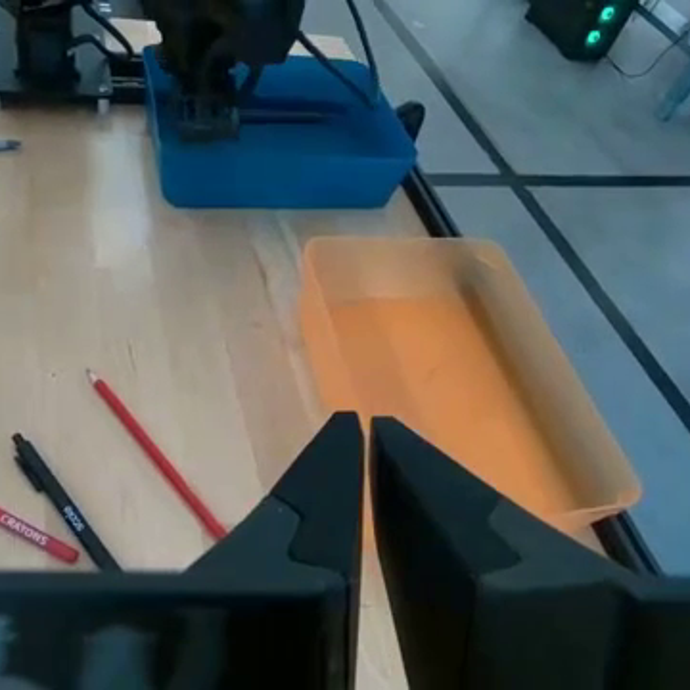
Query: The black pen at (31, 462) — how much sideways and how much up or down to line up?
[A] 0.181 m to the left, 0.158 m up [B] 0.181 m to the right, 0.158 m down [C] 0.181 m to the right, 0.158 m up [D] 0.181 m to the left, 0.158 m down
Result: D
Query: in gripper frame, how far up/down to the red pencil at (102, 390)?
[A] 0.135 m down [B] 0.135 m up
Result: A
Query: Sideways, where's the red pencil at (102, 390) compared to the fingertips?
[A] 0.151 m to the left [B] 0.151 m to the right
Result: A
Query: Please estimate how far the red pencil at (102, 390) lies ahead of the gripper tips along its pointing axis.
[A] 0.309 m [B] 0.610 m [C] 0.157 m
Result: A
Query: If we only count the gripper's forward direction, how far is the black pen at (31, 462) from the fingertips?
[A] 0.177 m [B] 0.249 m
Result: B
